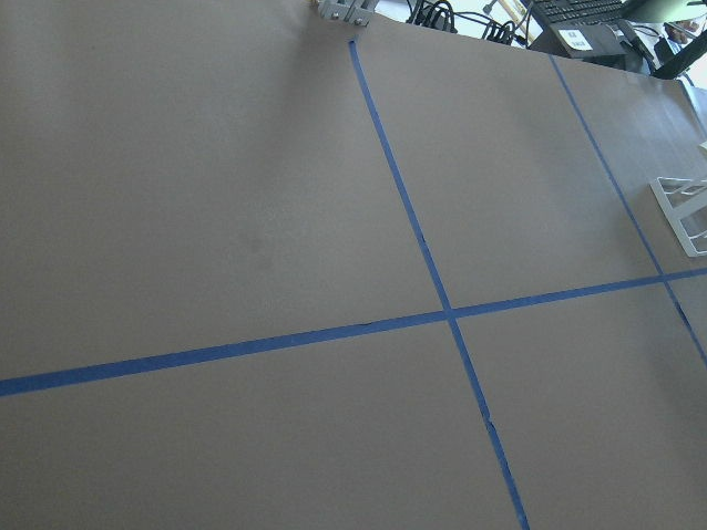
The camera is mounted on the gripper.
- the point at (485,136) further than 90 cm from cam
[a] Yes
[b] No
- [b] No
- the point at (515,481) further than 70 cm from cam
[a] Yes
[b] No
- [b] No
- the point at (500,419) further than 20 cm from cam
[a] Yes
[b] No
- [a] Yes
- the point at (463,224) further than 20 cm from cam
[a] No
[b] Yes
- [b] Yes
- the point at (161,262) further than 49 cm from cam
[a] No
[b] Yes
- [a] No
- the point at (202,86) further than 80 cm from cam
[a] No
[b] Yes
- [a] No
